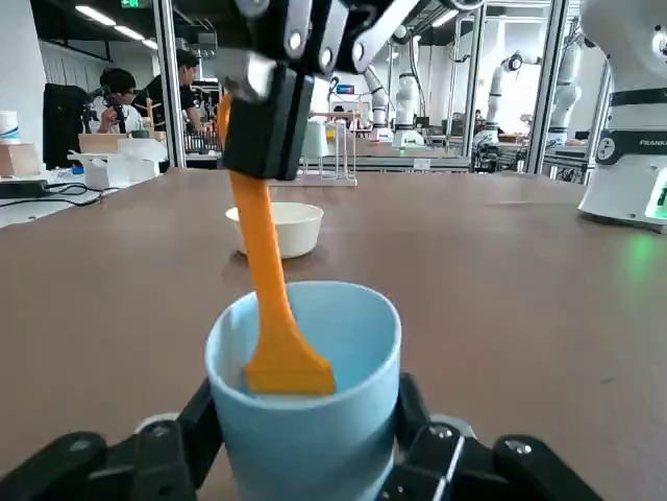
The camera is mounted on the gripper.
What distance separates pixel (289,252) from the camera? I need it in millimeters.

That's 465 mm.

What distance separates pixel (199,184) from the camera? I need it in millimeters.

That's 1027 mm.

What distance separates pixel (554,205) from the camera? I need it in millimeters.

That's 821 mm.

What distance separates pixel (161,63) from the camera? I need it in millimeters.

That's 1214 mm.

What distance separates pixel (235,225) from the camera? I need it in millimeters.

That's 468 mm.

